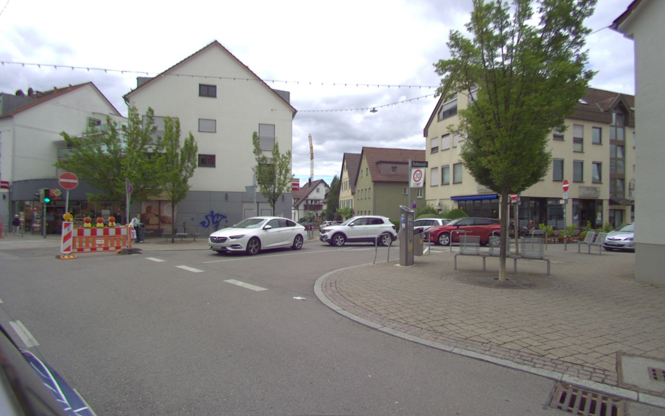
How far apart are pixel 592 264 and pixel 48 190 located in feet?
116

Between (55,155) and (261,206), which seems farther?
(55,155)

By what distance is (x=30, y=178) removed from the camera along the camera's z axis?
3249cm

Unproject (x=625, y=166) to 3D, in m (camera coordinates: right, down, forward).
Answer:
(25.50, -3.51, 30.52)

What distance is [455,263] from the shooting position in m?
11.0

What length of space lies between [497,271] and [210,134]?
2472cm

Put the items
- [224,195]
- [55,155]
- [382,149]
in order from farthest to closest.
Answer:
[382,149] → [55,155] → [224,195]

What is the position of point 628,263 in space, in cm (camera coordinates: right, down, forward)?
(896, 164, 1067)

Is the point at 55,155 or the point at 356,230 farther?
the point at 55,155

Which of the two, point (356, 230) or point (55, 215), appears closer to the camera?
point (356, 230)

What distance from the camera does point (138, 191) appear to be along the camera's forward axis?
21.4 m

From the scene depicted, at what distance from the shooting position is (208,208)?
2768 centimetres

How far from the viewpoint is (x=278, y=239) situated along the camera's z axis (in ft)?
45.9

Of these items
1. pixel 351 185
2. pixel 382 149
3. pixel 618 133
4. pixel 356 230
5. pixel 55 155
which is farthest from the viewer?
pixel 351 185

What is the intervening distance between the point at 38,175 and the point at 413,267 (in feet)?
127

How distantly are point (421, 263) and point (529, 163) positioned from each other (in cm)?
471

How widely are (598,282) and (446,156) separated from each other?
25896mm

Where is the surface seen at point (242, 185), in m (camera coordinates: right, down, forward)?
(-7.45, -1.78, 28.41)

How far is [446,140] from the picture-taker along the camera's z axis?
32223 millimetres

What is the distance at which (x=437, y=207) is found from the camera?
110 ft

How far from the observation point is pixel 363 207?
46.6 m

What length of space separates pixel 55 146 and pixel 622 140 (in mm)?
53050

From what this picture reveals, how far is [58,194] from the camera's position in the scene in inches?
944
